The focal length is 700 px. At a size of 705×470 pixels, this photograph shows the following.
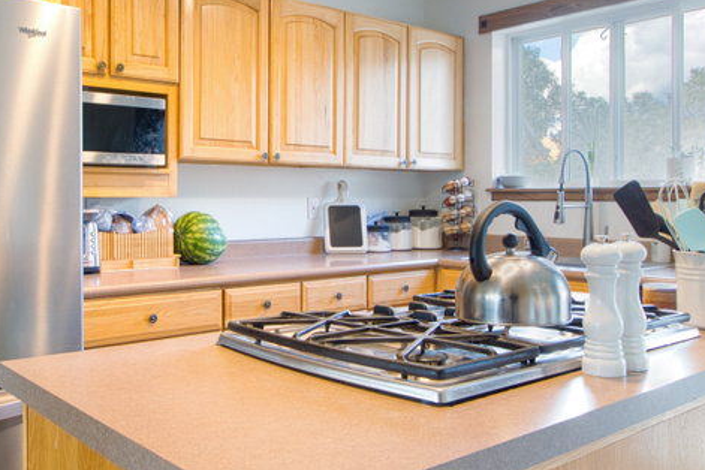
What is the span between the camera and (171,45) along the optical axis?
9.17ft

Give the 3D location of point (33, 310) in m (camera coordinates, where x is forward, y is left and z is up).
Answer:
(1.97, 0.93, -0.22)

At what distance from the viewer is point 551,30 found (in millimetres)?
3903

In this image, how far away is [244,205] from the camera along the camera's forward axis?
138 inches

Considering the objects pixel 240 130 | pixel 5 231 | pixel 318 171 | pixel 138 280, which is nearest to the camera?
pixel 5 231

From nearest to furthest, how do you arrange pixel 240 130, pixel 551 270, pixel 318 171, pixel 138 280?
pixel 551 270 < pixel 138 280 < pixel 240 130 < pixel 318 171

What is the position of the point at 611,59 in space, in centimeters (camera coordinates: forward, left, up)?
(370, -132, 91)

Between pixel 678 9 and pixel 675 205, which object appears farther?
pixel 678 9

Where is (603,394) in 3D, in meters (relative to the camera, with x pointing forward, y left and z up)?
(0.96, -0.33, -0.21)

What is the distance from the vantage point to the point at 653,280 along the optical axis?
2.74 meters

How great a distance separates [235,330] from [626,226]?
107 inches

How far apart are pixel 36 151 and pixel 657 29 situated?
9.79 feet

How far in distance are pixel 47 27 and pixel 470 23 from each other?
8.97 ft

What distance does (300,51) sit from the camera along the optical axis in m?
3.29

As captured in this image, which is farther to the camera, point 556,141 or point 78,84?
point 556,141

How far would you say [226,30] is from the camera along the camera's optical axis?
2990mm

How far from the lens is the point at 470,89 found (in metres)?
4.13

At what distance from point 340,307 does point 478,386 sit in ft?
7.28

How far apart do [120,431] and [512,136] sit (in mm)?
3593

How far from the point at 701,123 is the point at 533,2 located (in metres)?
1.06

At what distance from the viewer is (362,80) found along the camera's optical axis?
359 cm

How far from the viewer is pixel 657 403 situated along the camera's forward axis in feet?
3.27
